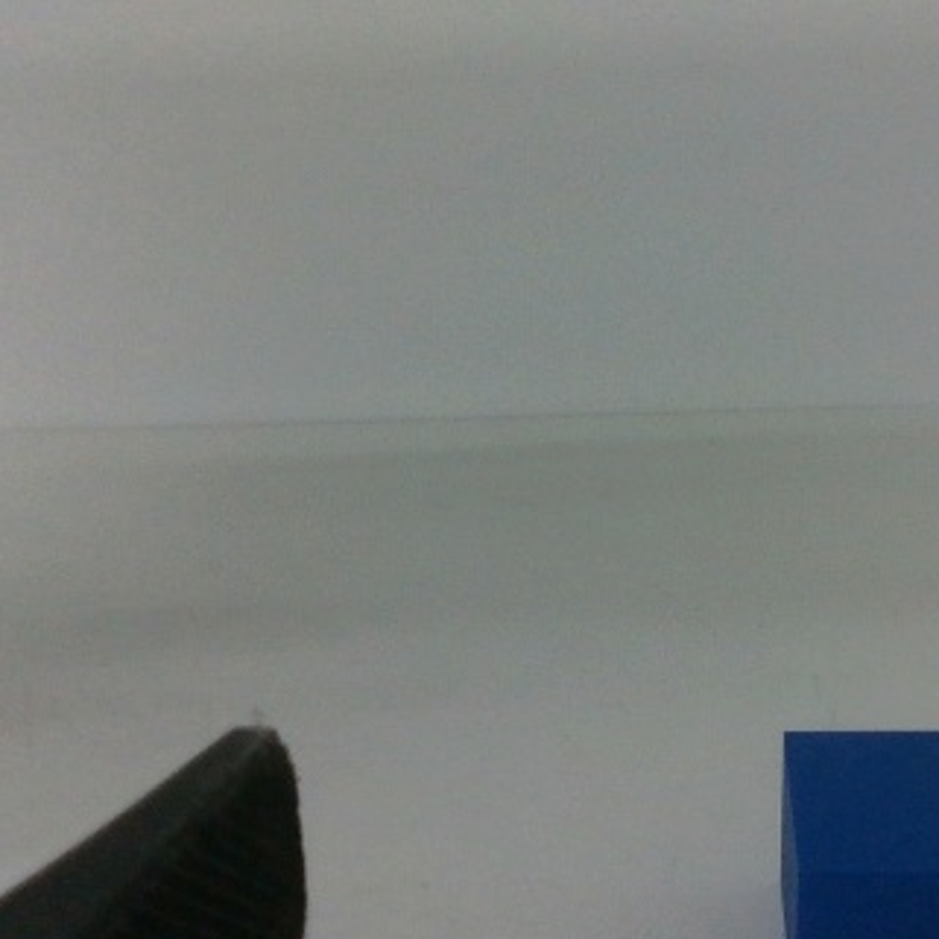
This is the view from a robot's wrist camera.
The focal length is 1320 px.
Aligning the TCP with the blue cube at x=896, y=861 requires a shift to the right.
The gripper's remaining advance to be level with the blue cube at x=896, y=861 is 14.9 cm.
In the gripper's frame, the blue cube at x=896, y=861 sits relative to its pointing line, up or down, at 10.9 cm down.
